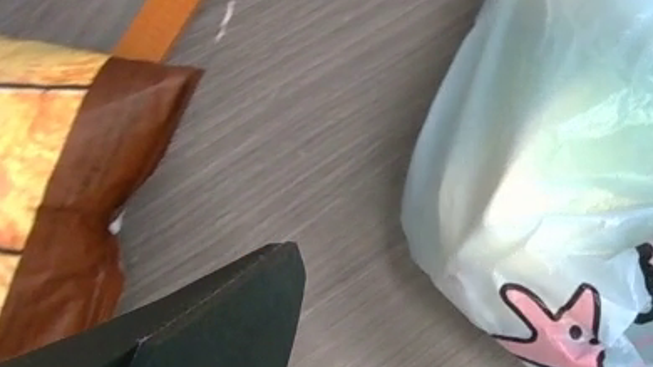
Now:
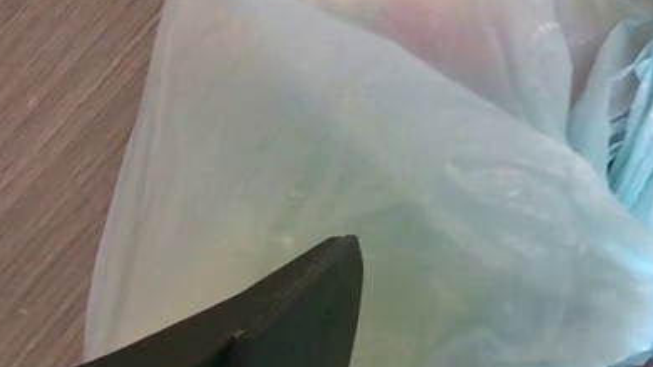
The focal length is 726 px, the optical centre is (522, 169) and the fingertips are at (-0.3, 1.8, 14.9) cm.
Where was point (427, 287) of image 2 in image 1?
out of view
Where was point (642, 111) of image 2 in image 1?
out of view
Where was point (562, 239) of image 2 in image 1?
out of view
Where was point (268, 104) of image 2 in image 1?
[623, 17]
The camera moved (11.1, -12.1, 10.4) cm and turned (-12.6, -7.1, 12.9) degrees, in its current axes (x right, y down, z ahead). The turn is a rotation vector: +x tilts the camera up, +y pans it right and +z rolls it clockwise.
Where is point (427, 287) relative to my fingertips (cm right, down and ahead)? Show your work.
Match in image 1: out of view, so can't triangulate
Depth by eye ≈ 15.5 cm
Right of the camera = (x - centre x) * depth / focal length = (427 - 522) * 15.5 / 726 = -2.0 cm
Down from the camera = (y - centre y) * depth / focal length = (287 - 169) * 15.5 / 726 = 2.5 cm
Offset = (right, down, depth) - fingertips = (-2.0, 2.5, 15.5) - (-0.3, 1.8, 14.9) = (-1.7, 0.7, 0.6) cm
Between the fingers? yes
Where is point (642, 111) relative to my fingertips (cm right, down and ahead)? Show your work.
Match in image 1: out of view, so can't triangulate
Depth by eye ≈ 18.0 cm
Right of the camera = (x - centre x) * depth / focal length = (642 - 522) * 18.0 / 726 = 3.0 cm
Down from the camera = (y - centre y) * depth / focal length = (111 - 169) * 18.0 / 726 = -1.4 cm
Offset = (right, down, depth) - fingertips = (3.0, -1.4, 18.0) - (-0.3, 1.8, 14.9) = (3.3, -3.2, 3.1) cm
Between the fingers? no
